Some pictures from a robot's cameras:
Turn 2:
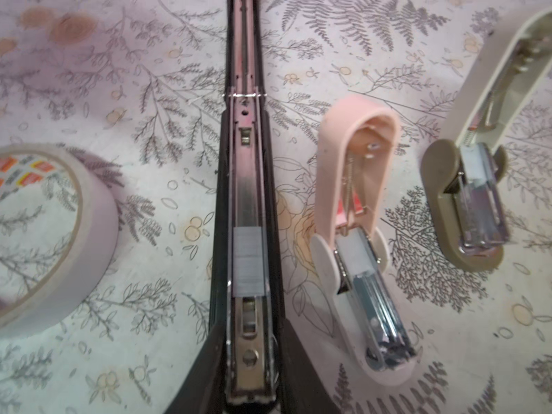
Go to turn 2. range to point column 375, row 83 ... 0.180 metres
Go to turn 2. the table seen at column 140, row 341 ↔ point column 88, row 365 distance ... 0.024 metres
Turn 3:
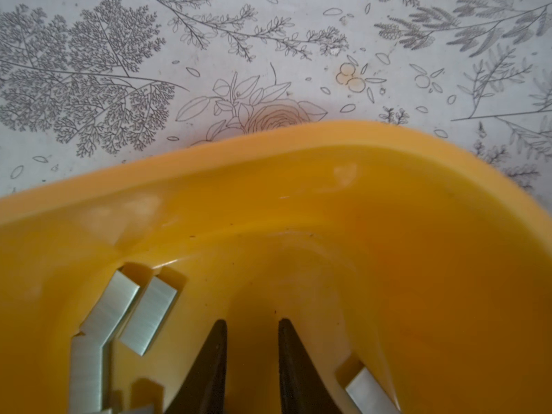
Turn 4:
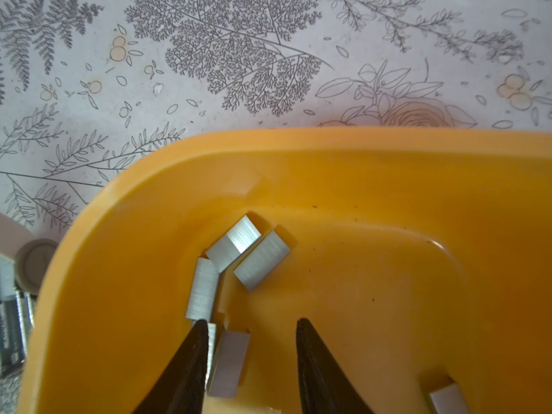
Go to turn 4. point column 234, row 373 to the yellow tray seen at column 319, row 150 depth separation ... 0.048 metres
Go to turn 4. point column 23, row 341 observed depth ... 0.097 metres
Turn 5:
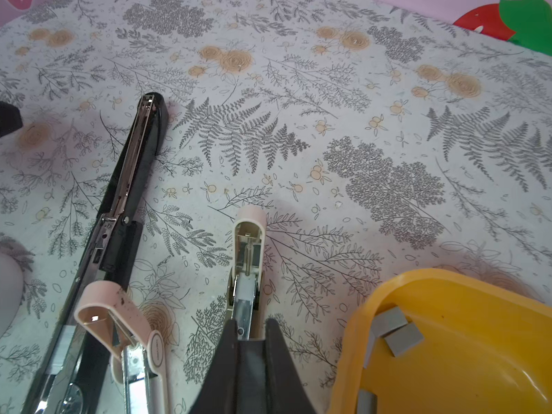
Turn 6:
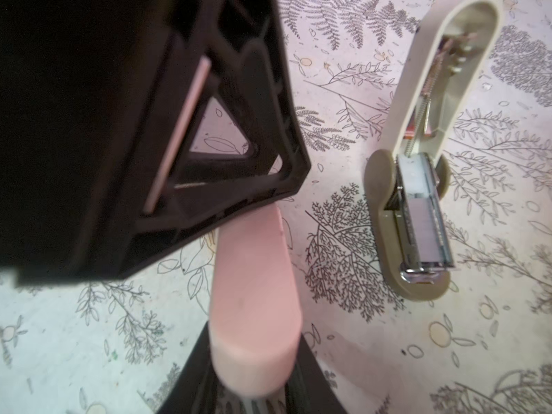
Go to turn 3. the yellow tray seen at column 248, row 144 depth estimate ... 0.048 metres
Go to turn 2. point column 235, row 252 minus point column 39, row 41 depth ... -0.074 metres
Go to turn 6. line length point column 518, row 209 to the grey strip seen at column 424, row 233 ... 0.074 metres
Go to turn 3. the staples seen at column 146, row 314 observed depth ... 0.092 metres
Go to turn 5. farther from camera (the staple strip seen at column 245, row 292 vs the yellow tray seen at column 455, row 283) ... the staple strip
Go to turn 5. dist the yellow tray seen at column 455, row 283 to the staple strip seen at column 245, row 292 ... 0.130 metres
